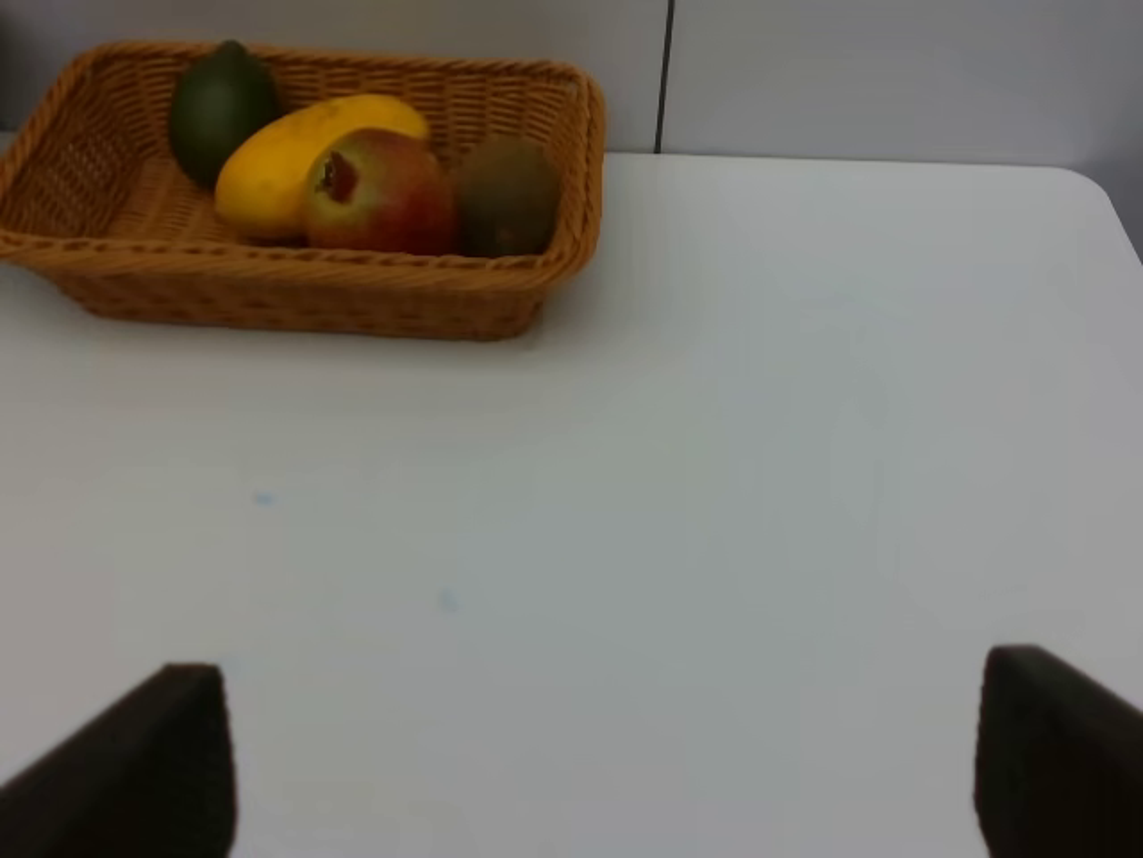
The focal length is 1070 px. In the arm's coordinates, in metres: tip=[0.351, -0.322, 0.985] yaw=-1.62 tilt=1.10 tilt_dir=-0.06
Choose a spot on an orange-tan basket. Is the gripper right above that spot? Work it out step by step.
Orange-tan basket: pixel (270, 297)
Going straight down, the gripper lands: below the image
Offset right in the image ≈ -0.147 m
Offset up in the image ≈ 0.341 m
Image right, in the arm's axes = (cos(yaw), sin(yaw)) = (cos(-1.62), sin(-1.62)) = (-0.049, -0.999)
Image up, in the arm's axes = (-sin(yaw), cos(yaw)) = (0.999, -0.049)
Move = offset right × image right + offset up × image up = -0.147 × (-0.049, -0.999) + 0.341 × (0.999, -0.049) = (0.348, 0.130) m
Goal = tip + move = (0.351, -0.322) + (0.348, 0.130) = (0.699, -0.192) m
Length of the move = √(0.348² + 0.130²) = 0.371 m
Lined up (within 0.02 m)? 0.371 ≥ 0.02, so no
